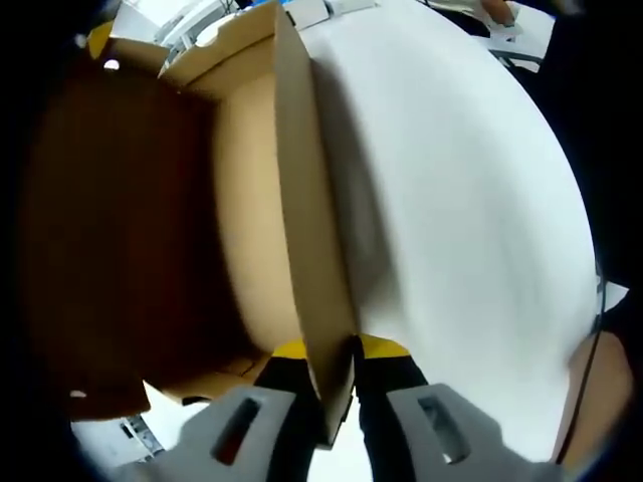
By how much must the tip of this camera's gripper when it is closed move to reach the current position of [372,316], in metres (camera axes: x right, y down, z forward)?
(0.028, 0.000, 0.014)

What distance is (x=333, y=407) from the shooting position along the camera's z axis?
0.068 meters

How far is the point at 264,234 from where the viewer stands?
0.159 meters

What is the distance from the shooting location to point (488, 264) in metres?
0.120

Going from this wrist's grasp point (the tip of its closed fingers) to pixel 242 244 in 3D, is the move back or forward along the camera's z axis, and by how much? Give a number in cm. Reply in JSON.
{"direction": "forward", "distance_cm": 3.9}

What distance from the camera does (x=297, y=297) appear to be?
0.067 m

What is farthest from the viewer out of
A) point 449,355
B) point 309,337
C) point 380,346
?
point 449,355

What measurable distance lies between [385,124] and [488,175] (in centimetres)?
8.9

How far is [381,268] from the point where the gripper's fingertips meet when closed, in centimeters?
5.0

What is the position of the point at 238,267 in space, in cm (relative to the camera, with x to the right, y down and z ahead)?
(-8.1, 2.0, 16.3)

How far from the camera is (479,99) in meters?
0.122

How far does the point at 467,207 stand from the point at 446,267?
1.78 inches

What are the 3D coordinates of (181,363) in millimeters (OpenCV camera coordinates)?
(-133, 103, 123)

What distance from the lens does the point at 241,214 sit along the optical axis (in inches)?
6.47

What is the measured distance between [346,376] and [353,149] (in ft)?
0.489

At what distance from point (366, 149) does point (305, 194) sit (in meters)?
0.082

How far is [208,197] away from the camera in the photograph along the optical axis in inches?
6.86

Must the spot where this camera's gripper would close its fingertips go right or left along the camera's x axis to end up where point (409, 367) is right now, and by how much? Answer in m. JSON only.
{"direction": "right", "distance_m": 0.032}

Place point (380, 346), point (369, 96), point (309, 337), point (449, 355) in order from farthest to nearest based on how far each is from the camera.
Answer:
point (369, 96) → point (449, 355) → point (380, 346) → point (309, 337)

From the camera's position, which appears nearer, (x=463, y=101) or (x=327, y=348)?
(x=327, y=348)

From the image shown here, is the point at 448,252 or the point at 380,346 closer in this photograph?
the point at 380,346

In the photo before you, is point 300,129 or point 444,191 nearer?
point 300,129

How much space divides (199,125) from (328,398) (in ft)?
0.907

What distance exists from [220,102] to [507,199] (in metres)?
0.281

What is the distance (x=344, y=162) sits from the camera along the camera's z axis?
14.9 cm

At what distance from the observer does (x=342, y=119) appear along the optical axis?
15.2cm

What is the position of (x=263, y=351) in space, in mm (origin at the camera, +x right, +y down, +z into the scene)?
(-61, 93, 156)
